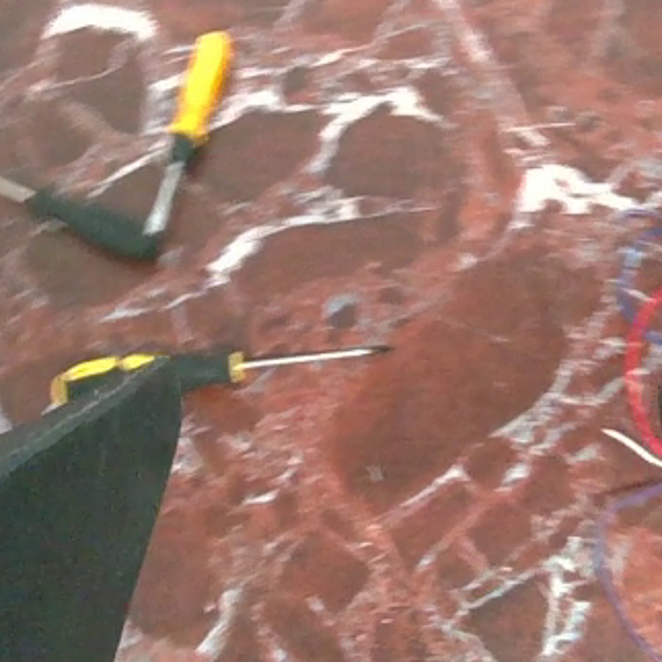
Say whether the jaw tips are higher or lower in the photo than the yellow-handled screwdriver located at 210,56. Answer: lower
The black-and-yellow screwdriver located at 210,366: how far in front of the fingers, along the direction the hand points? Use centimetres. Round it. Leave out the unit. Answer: 13
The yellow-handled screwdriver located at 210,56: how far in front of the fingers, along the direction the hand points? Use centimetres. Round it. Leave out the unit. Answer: 31
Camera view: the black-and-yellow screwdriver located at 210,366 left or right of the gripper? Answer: left
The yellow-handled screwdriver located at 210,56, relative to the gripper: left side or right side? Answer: left
